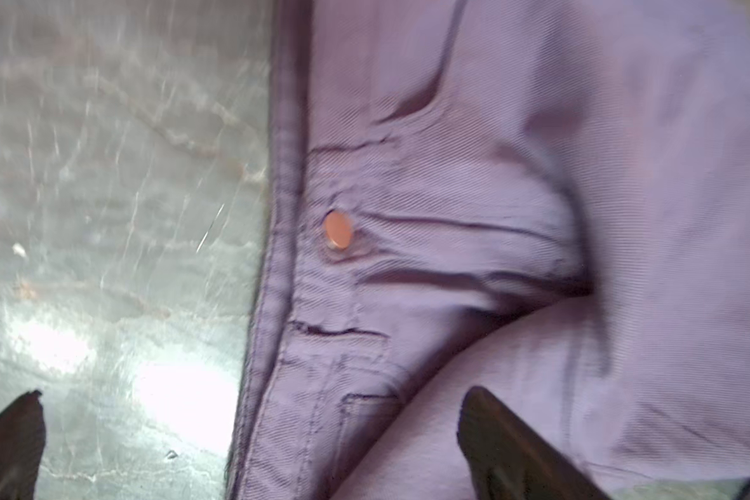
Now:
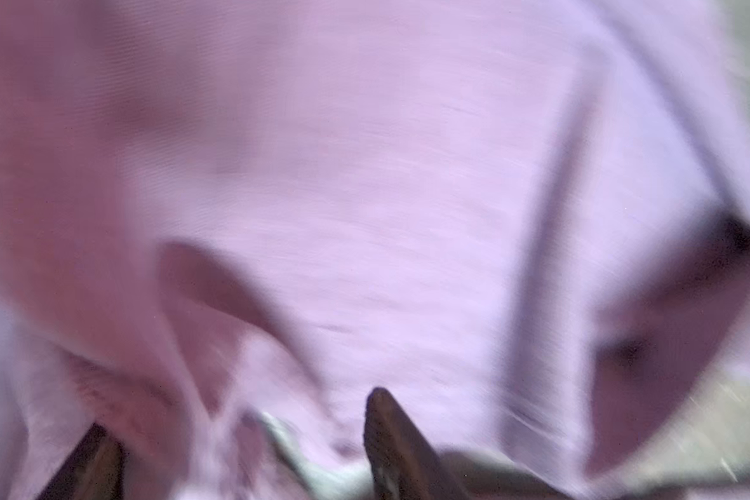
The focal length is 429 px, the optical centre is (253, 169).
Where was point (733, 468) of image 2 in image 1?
out of view
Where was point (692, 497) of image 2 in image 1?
out of view
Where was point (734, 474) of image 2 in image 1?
out of view
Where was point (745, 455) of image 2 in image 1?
out of view
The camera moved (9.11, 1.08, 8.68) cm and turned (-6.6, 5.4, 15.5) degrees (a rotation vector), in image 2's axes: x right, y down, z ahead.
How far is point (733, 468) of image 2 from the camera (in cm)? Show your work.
Match in image 1: out of view, so can't triangulate
Depth by eye ≈ 27.5 cm
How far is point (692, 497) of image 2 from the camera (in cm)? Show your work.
Match in image 1: out of view, so can't triangulate
Depth by eye ≈ 26.7 cm
